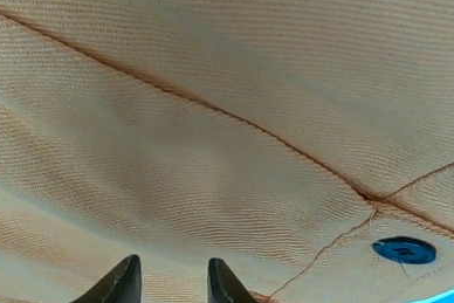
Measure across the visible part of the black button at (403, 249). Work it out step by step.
Actual size ≈ 2.0 cm
Edge pixels: (372, 244), (436, 255)
Size in pixels = √((436 − 372)² + (255 − 244)²) = 65 px
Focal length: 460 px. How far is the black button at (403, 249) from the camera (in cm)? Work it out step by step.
Distance = focal length × actual size / size in pixels = 460 × 2.0 / 65 = 14.2 cm
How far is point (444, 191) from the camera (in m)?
0.126
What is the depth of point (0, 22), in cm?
10.0
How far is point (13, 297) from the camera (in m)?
0.247
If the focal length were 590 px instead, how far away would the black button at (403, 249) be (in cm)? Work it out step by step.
Distance = focal length × actual size / size in pixels = 590 × 2.0 / 65 = 18.2 cm
